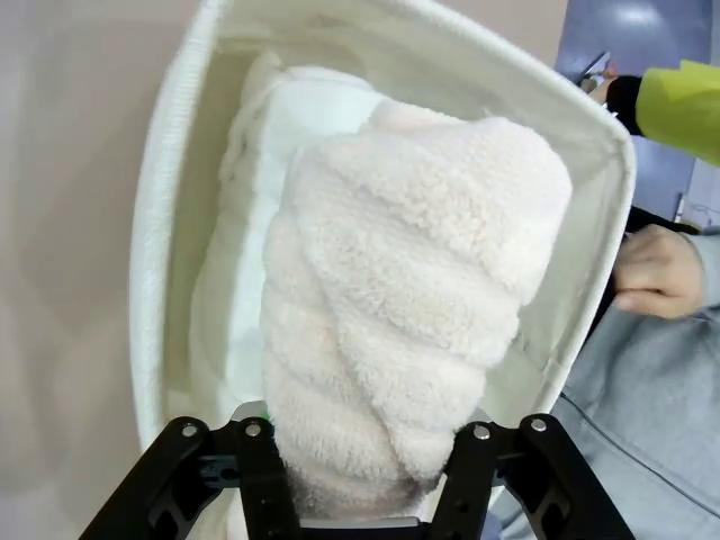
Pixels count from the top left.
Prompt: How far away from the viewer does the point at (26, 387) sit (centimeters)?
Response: 21.5 cm

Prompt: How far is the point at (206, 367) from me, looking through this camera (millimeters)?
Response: 202 mm

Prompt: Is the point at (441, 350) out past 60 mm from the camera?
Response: yes

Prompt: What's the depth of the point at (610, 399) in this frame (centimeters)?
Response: 42.6 cm

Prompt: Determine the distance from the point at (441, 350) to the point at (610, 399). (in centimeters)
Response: 46.5 cm

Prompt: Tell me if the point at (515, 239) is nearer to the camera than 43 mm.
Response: no

